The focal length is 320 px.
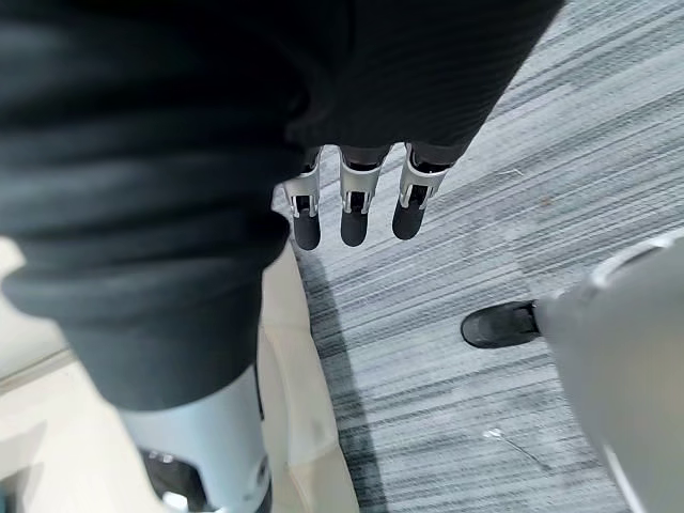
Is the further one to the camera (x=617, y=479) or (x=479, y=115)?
(x=617, y=479)

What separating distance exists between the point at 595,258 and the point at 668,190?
13.8cm

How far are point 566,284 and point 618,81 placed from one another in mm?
344

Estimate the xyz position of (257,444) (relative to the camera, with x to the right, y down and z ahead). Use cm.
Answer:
(-1.7, 3.9, 7.3)

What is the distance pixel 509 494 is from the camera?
504 millimetres

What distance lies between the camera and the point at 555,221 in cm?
52.4

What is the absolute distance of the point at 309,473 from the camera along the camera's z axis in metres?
0.429

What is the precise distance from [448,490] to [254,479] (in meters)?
0.602

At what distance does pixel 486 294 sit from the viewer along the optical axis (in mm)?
549

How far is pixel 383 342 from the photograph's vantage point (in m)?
0.608

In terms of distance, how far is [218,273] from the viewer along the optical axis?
55 millimetres

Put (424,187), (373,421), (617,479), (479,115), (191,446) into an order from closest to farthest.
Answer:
(191,446) < (479,115) < (424,187) < (617,479) < (373,421)

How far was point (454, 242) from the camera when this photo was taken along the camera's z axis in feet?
1.906

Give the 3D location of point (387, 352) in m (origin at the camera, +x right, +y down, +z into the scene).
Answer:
(0.100, 0.154, 0.603)

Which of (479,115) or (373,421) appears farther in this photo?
(373,421)

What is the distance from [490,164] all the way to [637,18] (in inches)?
12.97

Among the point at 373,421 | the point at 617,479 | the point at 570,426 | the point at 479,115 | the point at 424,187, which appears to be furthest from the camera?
the point at 373,421

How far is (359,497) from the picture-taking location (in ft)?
1.928

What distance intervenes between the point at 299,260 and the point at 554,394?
513 millimetres

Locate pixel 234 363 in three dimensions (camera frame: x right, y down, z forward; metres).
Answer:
(-0.019, 0.019, 0.063)

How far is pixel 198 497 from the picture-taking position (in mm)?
64

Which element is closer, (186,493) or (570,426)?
(186,493)

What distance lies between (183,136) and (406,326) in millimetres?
585
